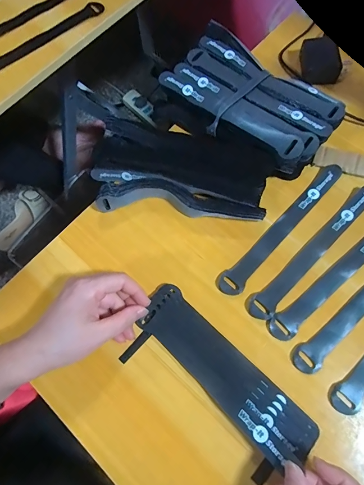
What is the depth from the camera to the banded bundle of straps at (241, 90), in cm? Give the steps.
Edges: (163, 71), (308, 164)
True span across the line of sight ≈ 21.4 cm
Span in the image = √((308 − 163)² + (164 − 71)²) = 172 px
Focal length ≈ 310 px
Distance from the camera = focal length × true span ÷ span in the image = 310 × 21.4 ÷ 172 = 38.6 cm
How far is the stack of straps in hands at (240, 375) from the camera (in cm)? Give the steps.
Edges: (150, 297), (308, 455)
True span across the line of sight ≈ 21.8 cm
Span in the image = √((308 − 150)² + (455 − 297)²) = 223 px
Distance from the camera = focal length × true span ÷ span in the image = 310 × 21.8 ÷ 223 = 30.3 cm
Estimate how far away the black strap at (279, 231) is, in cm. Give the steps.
Edges: (341, 168), (222, 293)
True span across the line of sight ≈ 19.9 cm
Span in the image = √((341 − 222)² + (293 − 168)²) = 173 px
Distance from the camera = focal length × true span ÷ span in the image = 310 × 19.9 ÷ 173 = 35.7 cm
